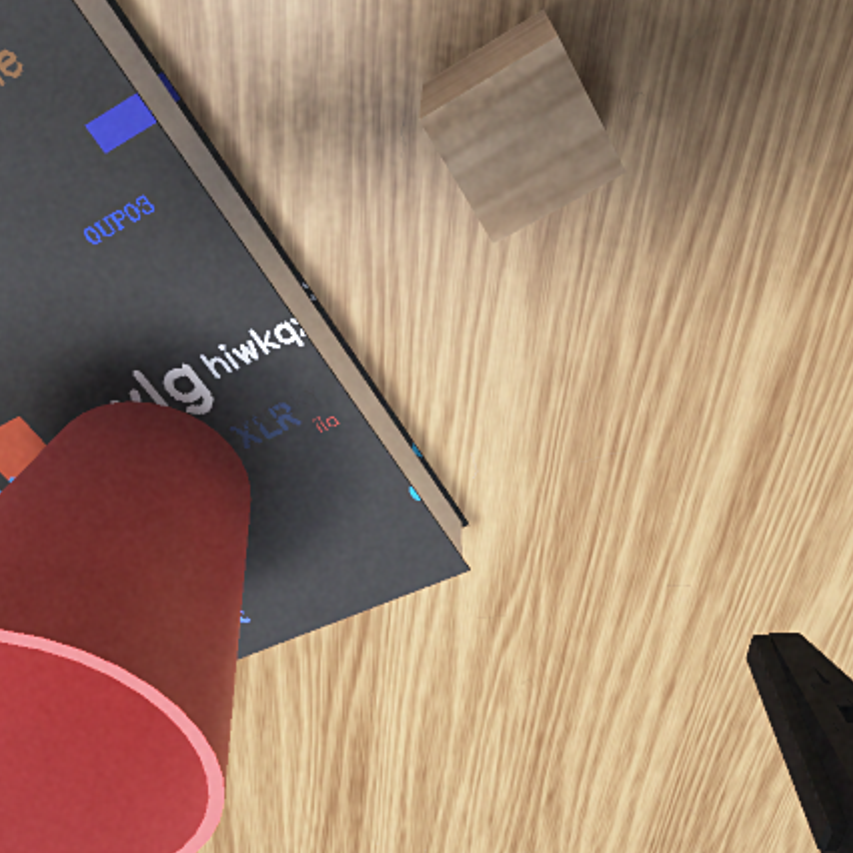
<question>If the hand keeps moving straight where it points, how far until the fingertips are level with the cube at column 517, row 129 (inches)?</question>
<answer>4.0 inches ahead.</answer>
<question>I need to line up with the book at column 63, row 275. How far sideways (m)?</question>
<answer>Around 0.076 meters to the left.</answer>
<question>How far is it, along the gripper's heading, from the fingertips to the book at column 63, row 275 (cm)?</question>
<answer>11.4 centimeters along the approach axis.</answer>
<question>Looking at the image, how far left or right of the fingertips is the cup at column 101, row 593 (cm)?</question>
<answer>4.9 centimeters to the left.</answer>
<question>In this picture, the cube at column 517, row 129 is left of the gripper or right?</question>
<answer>For the cube at column 517, row 129, it's right.</answer>
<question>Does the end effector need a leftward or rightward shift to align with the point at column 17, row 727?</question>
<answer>Left, that's it.</answer>
